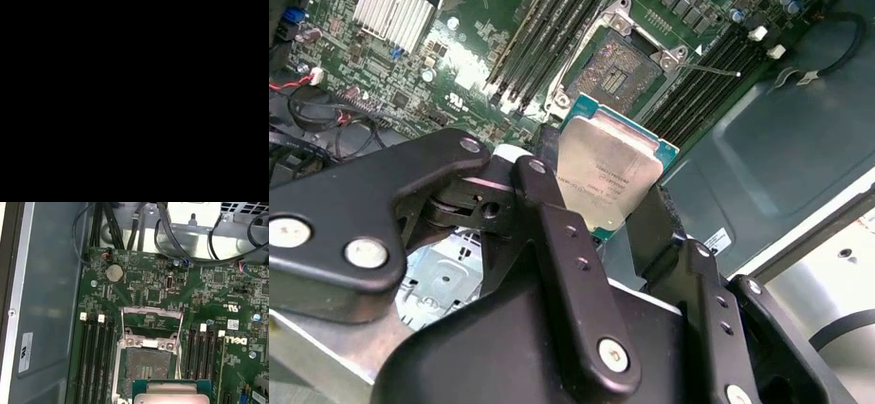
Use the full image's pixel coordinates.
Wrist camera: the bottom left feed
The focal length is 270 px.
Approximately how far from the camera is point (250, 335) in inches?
12.21

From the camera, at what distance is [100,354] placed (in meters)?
0.32

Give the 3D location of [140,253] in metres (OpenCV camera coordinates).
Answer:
(0.007, -0.060, 0.328)

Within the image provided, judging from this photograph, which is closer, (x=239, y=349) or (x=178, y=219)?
(x=178, y=219)

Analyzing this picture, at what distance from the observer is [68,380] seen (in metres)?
0.33

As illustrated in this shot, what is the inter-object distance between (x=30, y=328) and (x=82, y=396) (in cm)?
13.3

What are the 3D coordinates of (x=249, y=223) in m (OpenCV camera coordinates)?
(0.145, -0.101, 0.335)

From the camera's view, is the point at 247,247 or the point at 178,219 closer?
the point at 178,219

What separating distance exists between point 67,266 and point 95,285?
0.05 meters

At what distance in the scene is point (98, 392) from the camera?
320 mm

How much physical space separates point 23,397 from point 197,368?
181mm

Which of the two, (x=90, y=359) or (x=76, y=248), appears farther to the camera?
(x=90, y=359)

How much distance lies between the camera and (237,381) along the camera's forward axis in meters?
0.31

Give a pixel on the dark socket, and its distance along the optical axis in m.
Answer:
(147, 363), 0.316 m

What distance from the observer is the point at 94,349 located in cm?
32.2

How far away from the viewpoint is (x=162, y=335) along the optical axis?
12.56 inches

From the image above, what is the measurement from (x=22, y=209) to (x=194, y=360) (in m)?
0.23

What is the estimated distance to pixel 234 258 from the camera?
30.8cm
